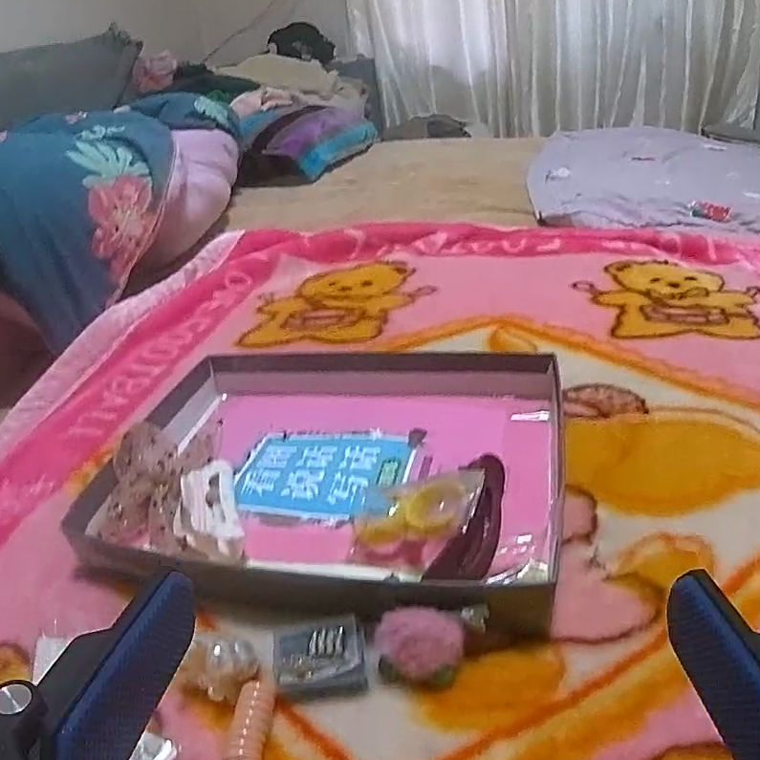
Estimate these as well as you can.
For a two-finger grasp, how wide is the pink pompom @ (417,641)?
4.2 centimeters
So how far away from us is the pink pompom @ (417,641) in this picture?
25.3 centimeters
